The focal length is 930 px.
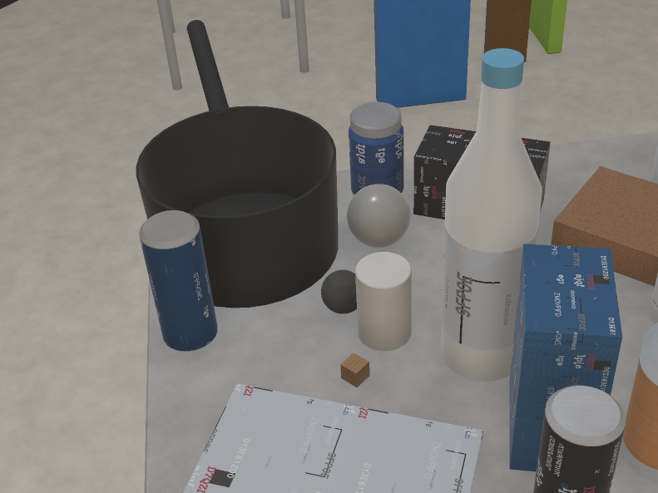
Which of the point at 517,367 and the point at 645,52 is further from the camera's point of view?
the point at 645,52

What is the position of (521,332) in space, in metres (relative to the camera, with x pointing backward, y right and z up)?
(-0.699, 0.145, -0.065)

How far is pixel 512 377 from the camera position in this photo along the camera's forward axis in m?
0.79

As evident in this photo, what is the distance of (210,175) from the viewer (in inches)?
40.96

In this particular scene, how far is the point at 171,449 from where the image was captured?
789 millimetres

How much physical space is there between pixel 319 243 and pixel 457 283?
0.19 meters

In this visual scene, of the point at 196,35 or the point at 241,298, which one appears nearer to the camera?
the point at 241,298

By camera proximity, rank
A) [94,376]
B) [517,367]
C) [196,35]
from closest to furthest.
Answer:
[517,367] < [196,35] < [94,376]

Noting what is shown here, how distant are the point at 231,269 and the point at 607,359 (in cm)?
37.6

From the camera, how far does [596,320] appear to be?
0.66m

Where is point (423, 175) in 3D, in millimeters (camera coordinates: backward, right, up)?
(-989, 101, 75)

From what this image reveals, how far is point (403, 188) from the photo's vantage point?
1.05 metres

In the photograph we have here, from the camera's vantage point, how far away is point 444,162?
96.9cm

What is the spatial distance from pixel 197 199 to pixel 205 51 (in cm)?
17.3

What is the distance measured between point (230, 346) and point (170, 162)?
0.23 meters

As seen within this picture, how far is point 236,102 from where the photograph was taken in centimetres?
264.3

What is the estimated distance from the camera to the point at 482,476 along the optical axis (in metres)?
0.75

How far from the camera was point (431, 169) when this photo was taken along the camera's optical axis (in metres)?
0.98

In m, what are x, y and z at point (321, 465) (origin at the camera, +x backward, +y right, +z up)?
(-0.755, -0.006, -0.179)

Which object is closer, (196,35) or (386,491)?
(386,491)

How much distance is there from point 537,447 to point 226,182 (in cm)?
48.7

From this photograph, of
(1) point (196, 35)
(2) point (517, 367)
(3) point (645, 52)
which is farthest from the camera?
(3) point (645, 52)

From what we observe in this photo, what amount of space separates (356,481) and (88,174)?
5.963 ft
